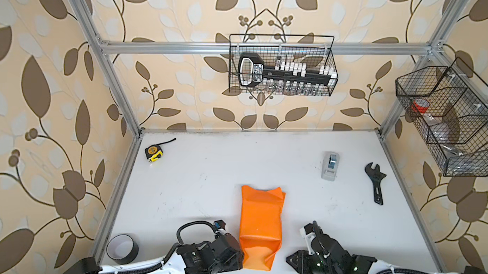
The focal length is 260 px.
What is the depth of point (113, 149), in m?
1.075
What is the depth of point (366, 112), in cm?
118.5
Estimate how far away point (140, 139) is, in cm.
121.9
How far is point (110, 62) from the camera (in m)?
0.996
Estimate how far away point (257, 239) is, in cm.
85.0
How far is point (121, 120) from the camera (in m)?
1.151
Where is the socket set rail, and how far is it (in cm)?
(252, 72), 86.2 cm
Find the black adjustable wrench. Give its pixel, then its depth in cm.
(375, 173), 105.8 cm
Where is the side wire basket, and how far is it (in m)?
(451, 109), 0.816 m
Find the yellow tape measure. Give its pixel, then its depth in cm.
(152, 152), 110.4 cm
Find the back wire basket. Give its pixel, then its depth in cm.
(259, 64), 83.3 cm
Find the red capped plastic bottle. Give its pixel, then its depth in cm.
(421, 105), 89.0 cm
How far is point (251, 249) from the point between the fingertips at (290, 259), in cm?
13.2
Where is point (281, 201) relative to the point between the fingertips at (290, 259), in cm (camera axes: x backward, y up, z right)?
-8.7, 17.7, -1.5
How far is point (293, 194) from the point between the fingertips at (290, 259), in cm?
25.1
